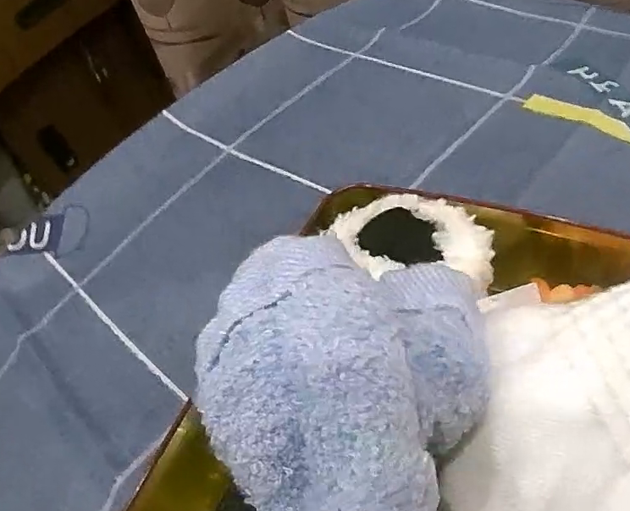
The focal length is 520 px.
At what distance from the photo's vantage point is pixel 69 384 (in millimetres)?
232

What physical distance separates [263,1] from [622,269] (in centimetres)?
64.7

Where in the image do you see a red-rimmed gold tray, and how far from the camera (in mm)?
(159, 504), 136 mm

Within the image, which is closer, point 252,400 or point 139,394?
point 252,400

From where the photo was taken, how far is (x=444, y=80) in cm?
32.2

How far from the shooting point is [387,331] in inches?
3.85

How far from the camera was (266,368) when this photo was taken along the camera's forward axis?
97 millimetres

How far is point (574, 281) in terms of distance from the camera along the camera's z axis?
0.513 ft

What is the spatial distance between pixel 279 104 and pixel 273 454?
0.954 ft

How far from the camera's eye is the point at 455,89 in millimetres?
314

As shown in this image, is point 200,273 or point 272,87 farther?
point 272,87

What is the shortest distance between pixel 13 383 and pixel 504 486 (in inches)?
9.95

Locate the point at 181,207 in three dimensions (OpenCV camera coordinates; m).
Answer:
(-0.077, -0.029, 0.299)

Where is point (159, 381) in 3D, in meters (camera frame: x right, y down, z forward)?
(-0.069, 0.054, 0.218)

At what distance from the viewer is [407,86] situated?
1.070 feet

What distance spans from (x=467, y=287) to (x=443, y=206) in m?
0.064

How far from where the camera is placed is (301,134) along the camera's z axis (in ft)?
1.041

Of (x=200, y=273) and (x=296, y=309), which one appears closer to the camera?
(x=296, y=309)

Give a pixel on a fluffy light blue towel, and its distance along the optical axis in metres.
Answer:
(328, 411), 0.089 metres
